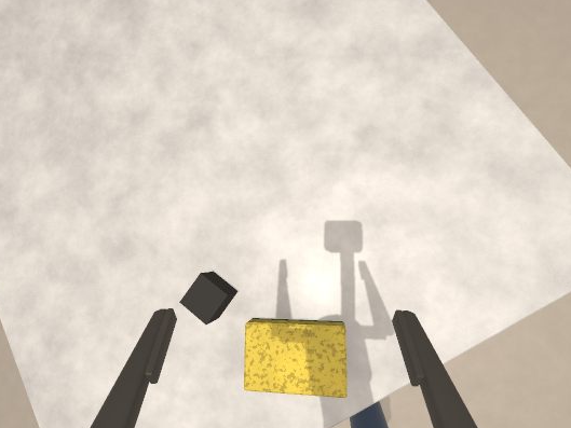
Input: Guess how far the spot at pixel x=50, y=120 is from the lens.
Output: roughly 46.8 cm
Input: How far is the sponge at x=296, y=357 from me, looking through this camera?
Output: roughly 34.4 cm
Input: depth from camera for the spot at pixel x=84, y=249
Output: roughly 43.0 cm
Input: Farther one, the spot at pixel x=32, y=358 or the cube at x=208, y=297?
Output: the spot at pixel x=32, y=358
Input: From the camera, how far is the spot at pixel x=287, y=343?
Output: roughly 34.7 cm
